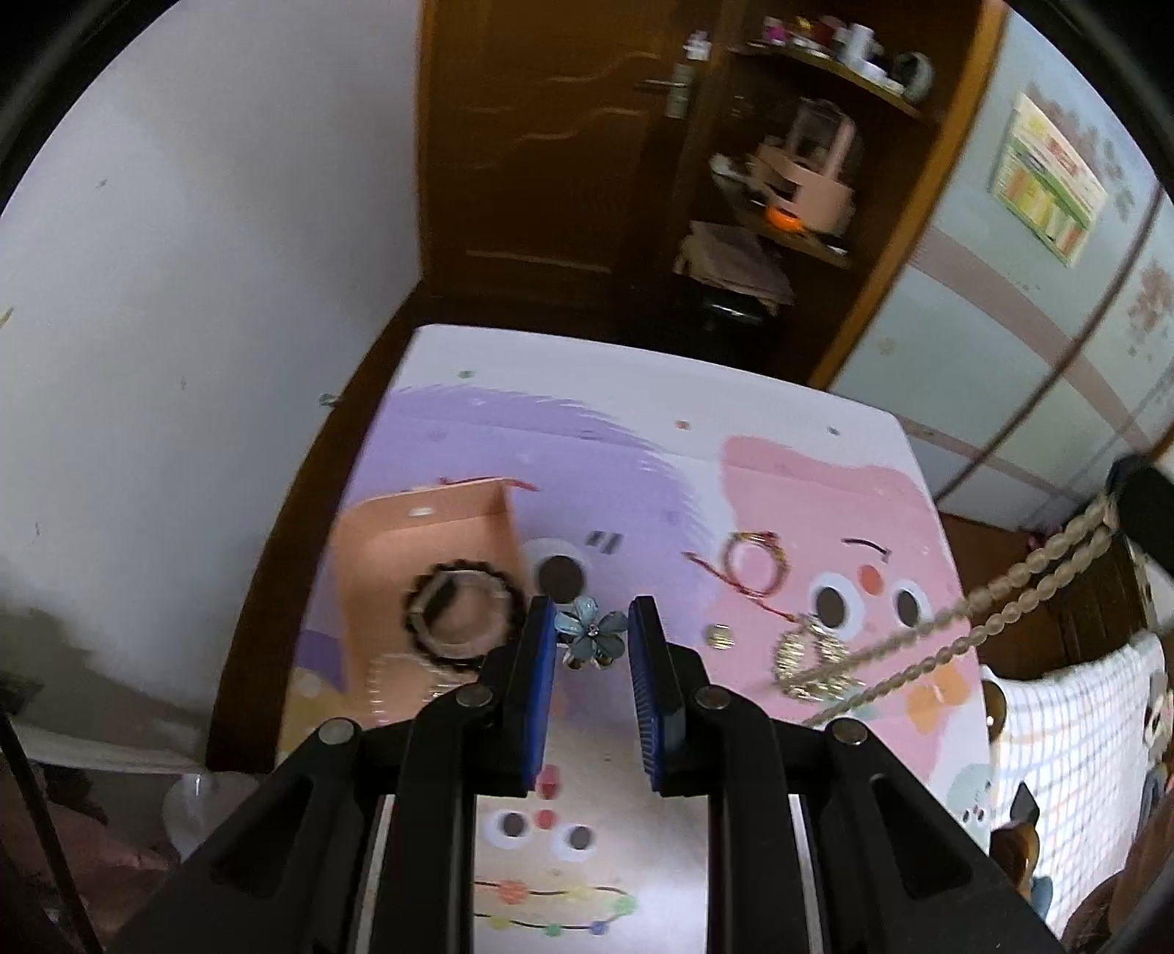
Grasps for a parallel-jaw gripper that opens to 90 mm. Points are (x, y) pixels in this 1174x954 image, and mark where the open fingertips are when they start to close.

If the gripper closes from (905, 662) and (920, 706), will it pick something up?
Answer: No

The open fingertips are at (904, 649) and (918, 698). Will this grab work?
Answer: No

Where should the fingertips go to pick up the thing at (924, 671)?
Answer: [[922, 644], [934, 685]]

